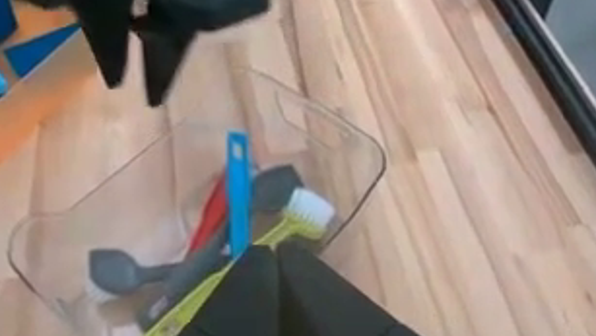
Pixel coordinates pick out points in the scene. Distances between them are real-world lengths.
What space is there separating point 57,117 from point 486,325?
1.490ft

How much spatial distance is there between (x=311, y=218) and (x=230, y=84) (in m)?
0.22

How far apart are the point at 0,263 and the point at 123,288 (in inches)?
5.14

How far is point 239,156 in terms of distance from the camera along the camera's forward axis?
560 mm

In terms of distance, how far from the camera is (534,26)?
72.0 cm

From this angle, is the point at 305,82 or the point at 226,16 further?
the point at 305,82

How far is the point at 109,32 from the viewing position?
402 millimetres

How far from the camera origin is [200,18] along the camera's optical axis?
1.055ft

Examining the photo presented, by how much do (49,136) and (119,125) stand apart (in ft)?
0.24

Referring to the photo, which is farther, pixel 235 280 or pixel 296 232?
pixel 296 232

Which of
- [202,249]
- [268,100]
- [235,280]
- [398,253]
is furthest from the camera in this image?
[268,100]

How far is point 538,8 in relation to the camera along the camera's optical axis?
80.3 centimetres

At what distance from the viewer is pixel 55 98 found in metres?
0.64

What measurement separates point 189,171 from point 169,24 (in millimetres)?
279

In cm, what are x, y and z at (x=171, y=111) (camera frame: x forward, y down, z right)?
(65.0, -5.9, -13.3)

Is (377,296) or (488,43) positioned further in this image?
(488,43)

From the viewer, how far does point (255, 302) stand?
0.08 metres

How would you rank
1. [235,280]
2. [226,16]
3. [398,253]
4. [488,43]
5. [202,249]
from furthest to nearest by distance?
[488,43] > [398,253] > [202,249] > [226,16] > [235,280]

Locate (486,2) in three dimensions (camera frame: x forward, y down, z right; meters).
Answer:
(0.767, -0.193, 0.216)

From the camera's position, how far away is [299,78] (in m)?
0.68

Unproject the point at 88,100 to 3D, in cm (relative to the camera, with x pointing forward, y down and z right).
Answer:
(65.8, -7.4, -22.7)

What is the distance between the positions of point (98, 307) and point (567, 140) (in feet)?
1.51

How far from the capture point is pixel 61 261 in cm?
53.0
